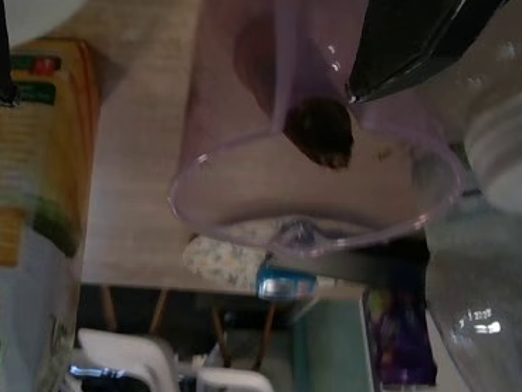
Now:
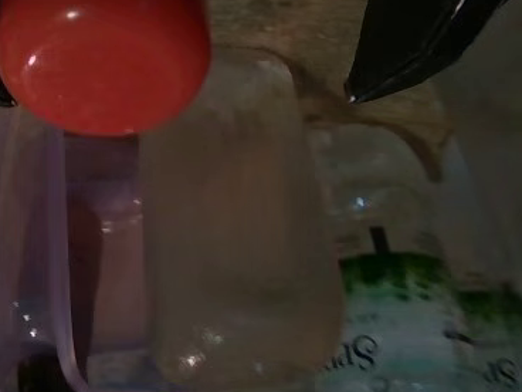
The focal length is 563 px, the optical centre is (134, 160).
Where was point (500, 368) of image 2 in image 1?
out of view
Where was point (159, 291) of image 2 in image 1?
hidden
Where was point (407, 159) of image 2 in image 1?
out of view
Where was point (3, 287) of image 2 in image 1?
[292, 24]
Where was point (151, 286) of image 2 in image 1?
hidden
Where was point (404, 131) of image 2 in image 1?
out of view
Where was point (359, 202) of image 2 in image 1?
out of view
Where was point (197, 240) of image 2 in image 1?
out of view
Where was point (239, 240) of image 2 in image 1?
out of view
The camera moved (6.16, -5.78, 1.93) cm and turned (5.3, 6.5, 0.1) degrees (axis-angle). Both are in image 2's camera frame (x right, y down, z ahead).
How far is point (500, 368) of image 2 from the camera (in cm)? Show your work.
In image 1: out of view, so can't triangulate
Depth by eye ≈ 20.9 cm
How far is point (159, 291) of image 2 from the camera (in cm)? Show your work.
In image 1: hidden, so can't triangulate
Depth by eye ≈ 15.4 cm
